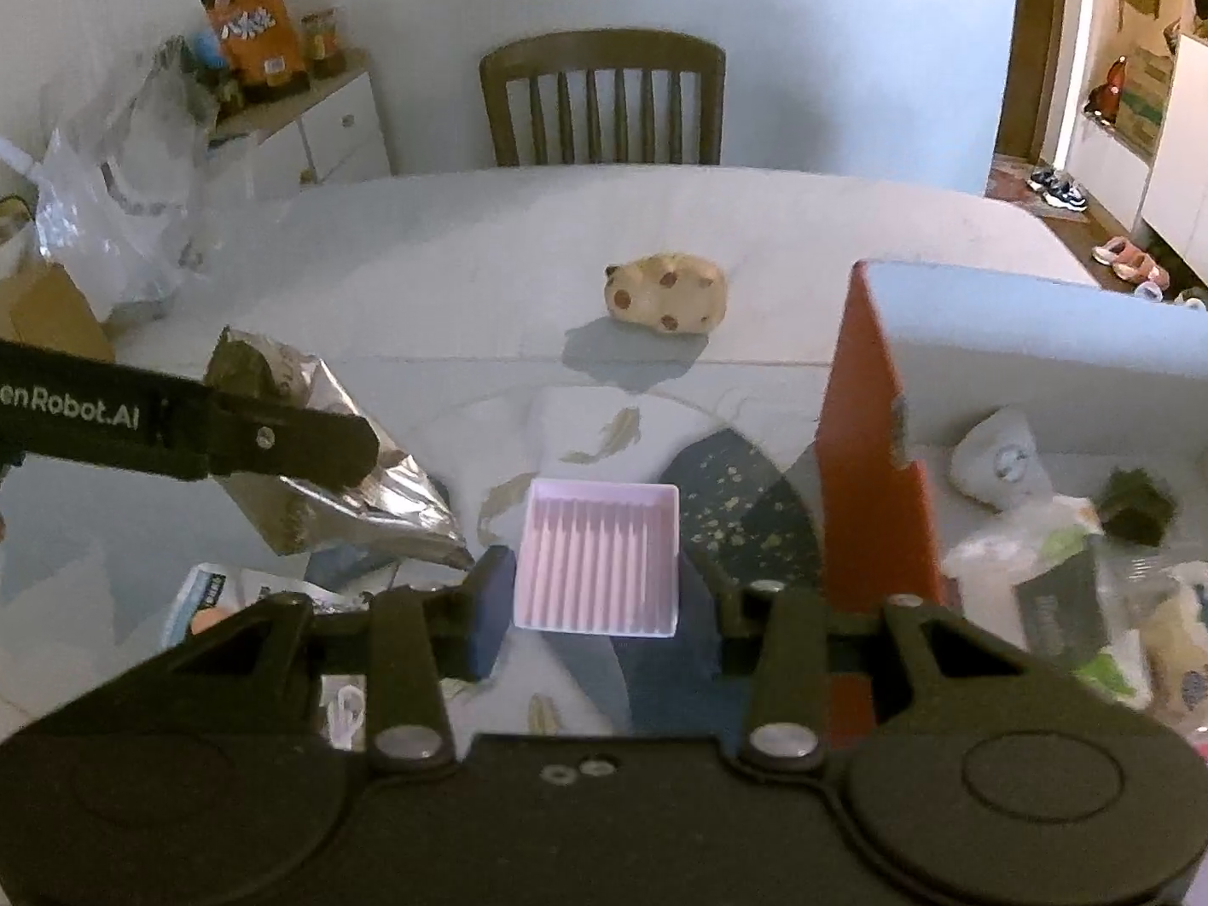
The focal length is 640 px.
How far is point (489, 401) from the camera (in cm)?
35.4
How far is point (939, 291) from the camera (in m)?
0.246
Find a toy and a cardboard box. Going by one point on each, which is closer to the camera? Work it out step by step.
Toy: at (666, 291), depth ≈ 36.2 cm
Cardboard box: at (1117, 380), depth ≈ 25.2 cm
Comparison: 25.2 < 36.2
Closer to the camera: cardboard box
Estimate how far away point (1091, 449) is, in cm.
27.9
